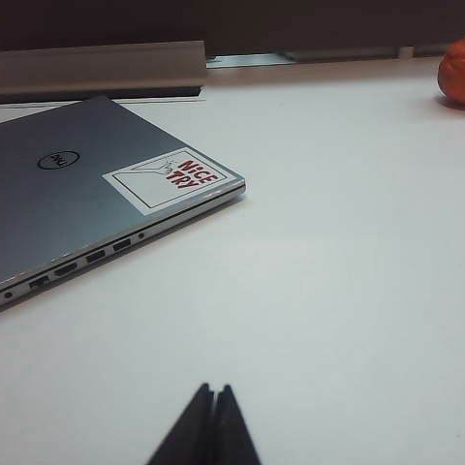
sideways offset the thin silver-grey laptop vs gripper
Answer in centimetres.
Around 17.9 cm to the left.
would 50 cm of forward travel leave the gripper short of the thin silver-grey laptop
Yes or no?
no
